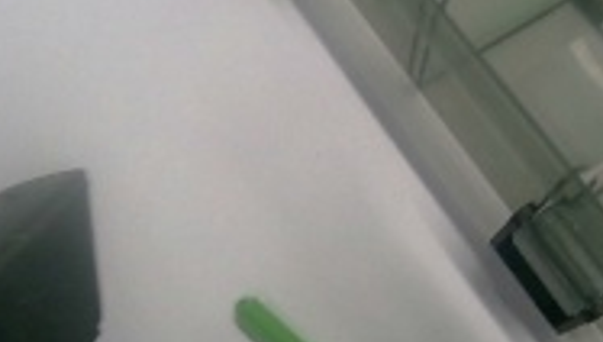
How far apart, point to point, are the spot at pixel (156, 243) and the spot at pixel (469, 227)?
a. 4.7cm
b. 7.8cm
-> b.
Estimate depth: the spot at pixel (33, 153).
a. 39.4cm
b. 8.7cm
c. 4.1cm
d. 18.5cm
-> d.
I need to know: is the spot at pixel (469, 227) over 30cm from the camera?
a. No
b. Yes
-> a.
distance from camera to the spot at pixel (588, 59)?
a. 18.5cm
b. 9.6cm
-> a.
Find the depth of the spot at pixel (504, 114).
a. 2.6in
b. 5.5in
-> b.
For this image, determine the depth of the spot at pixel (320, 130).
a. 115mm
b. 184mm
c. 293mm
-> b.
